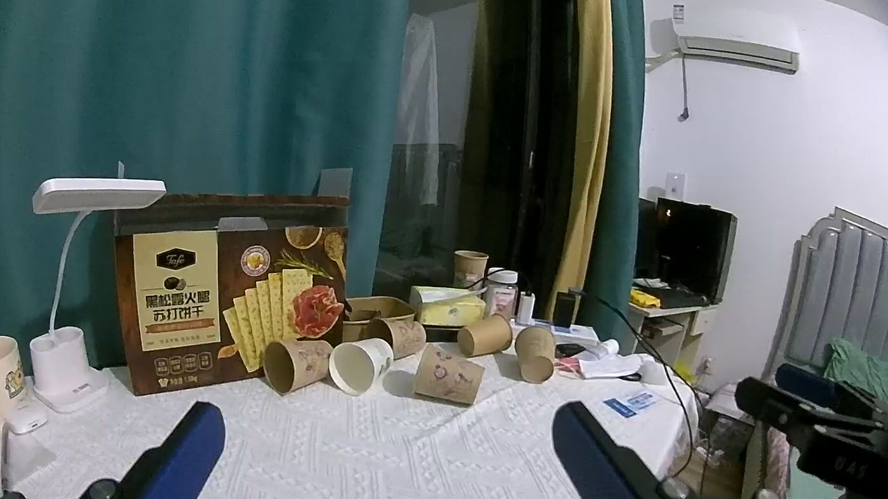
Question: The white desk lamp: which way does the white cup at (357,364) have to move to get there, right or left?
Answer: left

Question: Does the width of the brown cup at (294,364) exceed 140 millimeters?
Answer: no

Question: To bring the brown cup at (294,364) to the white desk lamp, is the motion to the right or to the left in the image?
Answer: left

